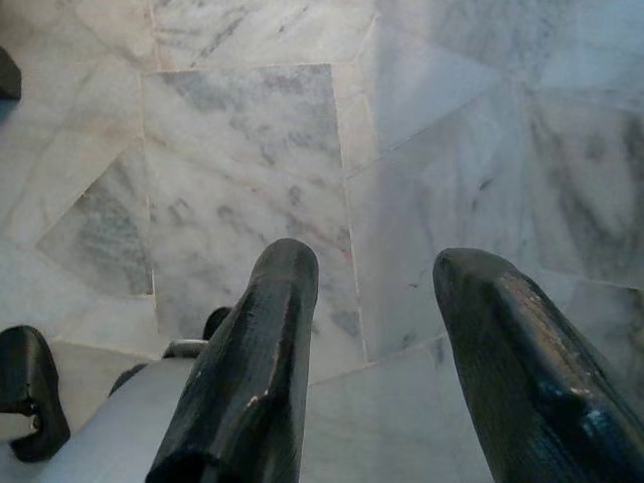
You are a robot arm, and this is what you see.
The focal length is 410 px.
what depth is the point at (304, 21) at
68.4 centimetres
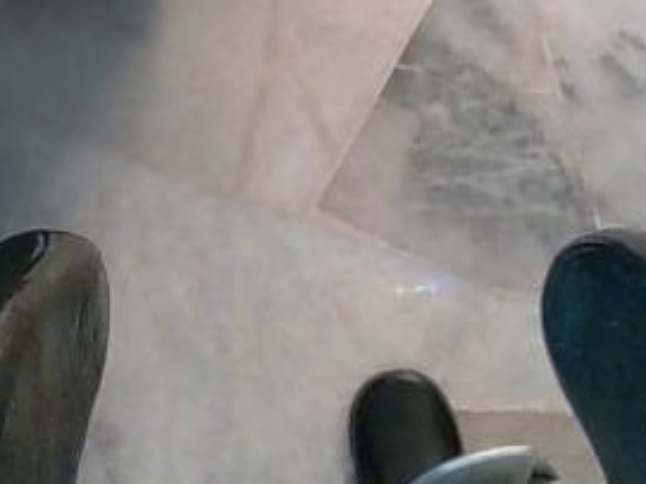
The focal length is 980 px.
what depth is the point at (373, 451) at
61.7 centimetres
